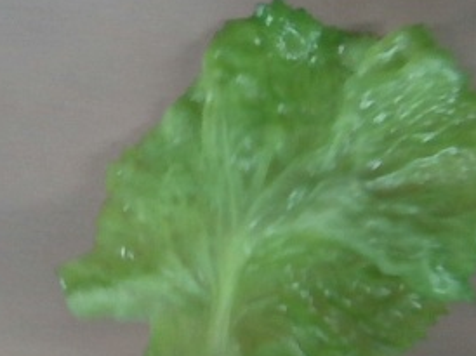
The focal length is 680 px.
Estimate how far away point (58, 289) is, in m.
0.250
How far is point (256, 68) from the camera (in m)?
0.200
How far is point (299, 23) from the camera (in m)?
0.208
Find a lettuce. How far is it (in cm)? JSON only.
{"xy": [320, 197], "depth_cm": 19.1}
